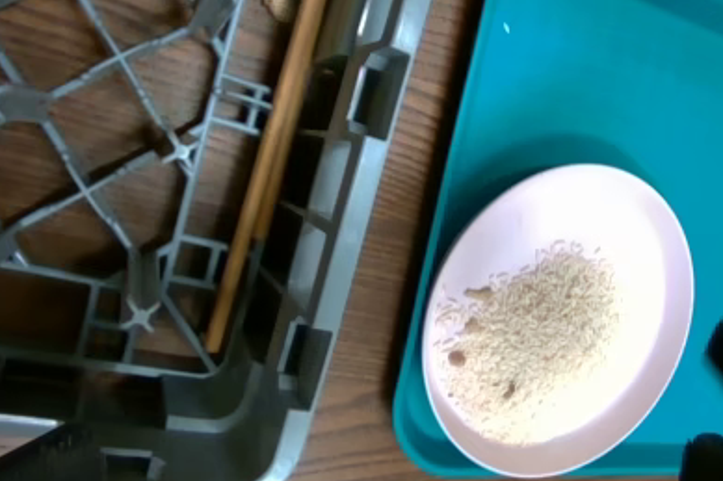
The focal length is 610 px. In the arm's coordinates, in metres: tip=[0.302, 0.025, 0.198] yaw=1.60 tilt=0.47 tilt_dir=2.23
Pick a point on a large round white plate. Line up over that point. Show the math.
Large round white plate: at (584, 205)
Spot straight below the gripper: (231, 246)
Offset right in the picture ≈ 0.200 m
Offset up in the picture ≈ 0.008 m
Picture right, in the arm's axes = (cos(yaw), sin(yaw)) = (cos(1.60), sin(1.60)) = (-0.029, 1.000)
Picture up, in the arm's axes = (-sin(yaw), cos(yaw)) = (-1.000, -0.029)
Move = offset right × picture right + offset up × picture up = 0.200 × (-0.029, 1.000) + 0.008 × (-1.000, -0.029) = (-0.014, 0.200) m
Target = tip + move = (0.302, 0.025) + (-0.014, 0.200) = (0.288, 0.225) m
Length of the move = √((-0.014)² + 0.200²) = 0.200 m
Lined up before the move (within 0.02 m)? 0.200 ≥ 0.02, so no
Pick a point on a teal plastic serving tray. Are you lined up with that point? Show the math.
Teal plastic serving tray: at (638, 75)
Spot straight below the gripper: (231, 246)
Offset right in the picture ≈ 0.240 m
Offset up in the picture ≈ 0.083 m
Picture right, in the arm's axes = (cos(yaw), sin(yaw)) = (cos(1.60), sin(1.60)) = (-0.029, 1.000)
Picture up, in the arm's axes = (-sin(yaw), cos(yaw)) = (-1.000, -0.029)
Move = offset right × picture right + offset up × picture up = 0.240 × (-0.029, 1.000) + 0.083 × (-1.000, -0.029) = (-0.090, 0.238) m
Target = tip + move = (0.302, 0.025) + (-0.090, 0.238) = (0.212, 0.263) m
Length of the move = √((-0.090)² + 0.238²) = 0.254 m
Lined up (within 0.02 m)? 0.254 ≥ 0.02, so no
